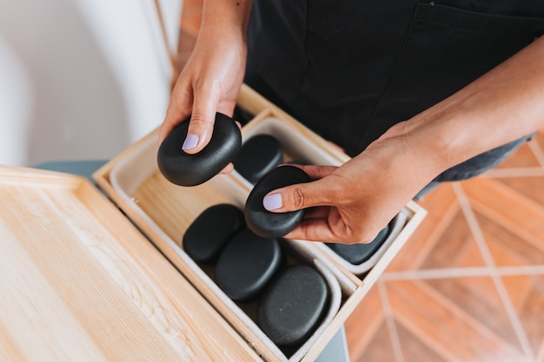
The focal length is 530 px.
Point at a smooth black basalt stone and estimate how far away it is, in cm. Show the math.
Pixel: (202, 159)
Opposite edges: (161, 171), (240, 134)
Apparent size = sqrt((240 - 161)^2 + (171 - 134)^2) = 87 px
Physical size ≈ 7.3 cm
Depth = focal length * physical size / apparent size = 530 * 7.3 / 87 = 44.5 cm
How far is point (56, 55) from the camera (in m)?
0.552
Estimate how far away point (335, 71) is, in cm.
49.9
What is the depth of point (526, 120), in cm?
37.1
